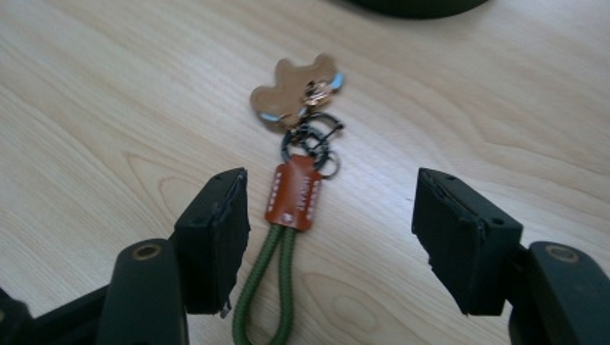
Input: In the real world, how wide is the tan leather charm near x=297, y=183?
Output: 0.9 inches.
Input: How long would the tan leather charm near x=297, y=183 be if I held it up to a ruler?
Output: 1.5 inches.
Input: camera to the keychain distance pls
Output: 7.2 inches.
